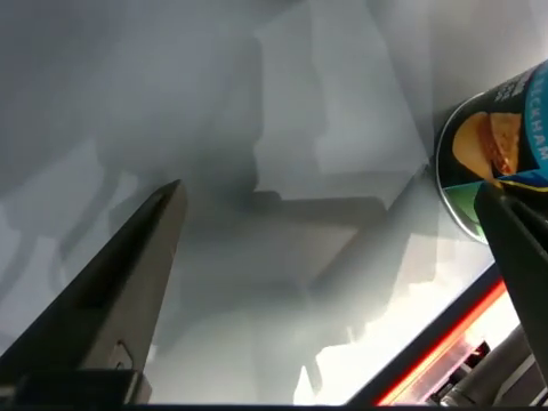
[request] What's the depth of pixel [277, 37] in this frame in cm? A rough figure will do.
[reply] 15 centimeters
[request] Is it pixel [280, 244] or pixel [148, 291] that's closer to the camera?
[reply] pixel [148, 291]
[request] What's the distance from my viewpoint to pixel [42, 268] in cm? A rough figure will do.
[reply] 14 centimeters
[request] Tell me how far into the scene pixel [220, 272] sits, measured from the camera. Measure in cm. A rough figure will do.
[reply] 14 centimeters
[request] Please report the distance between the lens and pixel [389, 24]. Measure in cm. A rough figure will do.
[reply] 15 centimeters
